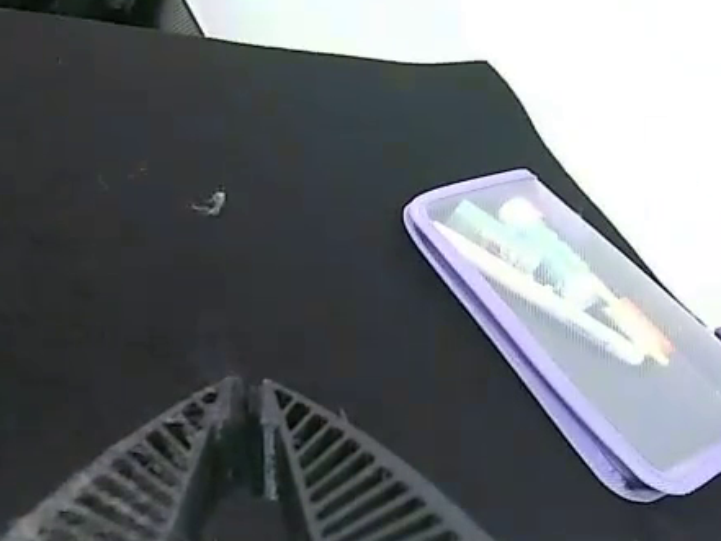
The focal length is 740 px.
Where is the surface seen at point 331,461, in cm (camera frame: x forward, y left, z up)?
(10.5, 0.4, -2.7)

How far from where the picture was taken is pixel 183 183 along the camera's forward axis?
364 millimetres

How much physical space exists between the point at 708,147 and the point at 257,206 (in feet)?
1.09

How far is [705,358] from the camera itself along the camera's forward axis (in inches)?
16.82

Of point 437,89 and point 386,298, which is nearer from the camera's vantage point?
point 386,298

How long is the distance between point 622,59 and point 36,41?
16.41 inches

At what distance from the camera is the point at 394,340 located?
1.168ft

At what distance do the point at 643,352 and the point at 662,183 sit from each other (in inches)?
7.53

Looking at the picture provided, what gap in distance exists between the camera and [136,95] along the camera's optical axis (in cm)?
39.6

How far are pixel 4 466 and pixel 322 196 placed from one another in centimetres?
21.5

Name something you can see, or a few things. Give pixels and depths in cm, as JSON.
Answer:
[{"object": "purple pencil case", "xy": [582, 324], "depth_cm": 41.7}]

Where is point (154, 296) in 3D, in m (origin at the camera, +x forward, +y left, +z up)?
(0.314, 0.089, -0.011)

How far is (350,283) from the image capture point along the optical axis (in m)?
0.37

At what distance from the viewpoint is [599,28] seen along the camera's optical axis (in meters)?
0.59

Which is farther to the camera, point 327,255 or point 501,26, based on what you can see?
point 501,26

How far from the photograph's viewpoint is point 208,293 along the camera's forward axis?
1.072 feet

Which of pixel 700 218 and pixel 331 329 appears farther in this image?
pixel 700 218

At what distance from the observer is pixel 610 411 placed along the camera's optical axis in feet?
1.24
